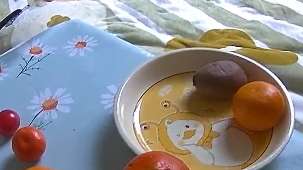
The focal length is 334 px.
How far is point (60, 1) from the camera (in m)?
0.94
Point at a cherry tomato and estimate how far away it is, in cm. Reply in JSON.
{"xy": [7, 122], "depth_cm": 36.7}
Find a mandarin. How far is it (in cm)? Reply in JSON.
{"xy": [28, 143], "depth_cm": 33.5}
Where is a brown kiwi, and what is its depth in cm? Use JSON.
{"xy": [219, 78], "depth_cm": 37.6}
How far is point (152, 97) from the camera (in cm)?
40.1
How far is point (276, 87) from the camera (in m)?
0.37
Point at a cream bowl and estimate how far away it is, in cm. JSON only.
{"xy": [122, 111], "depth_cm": 36.2}
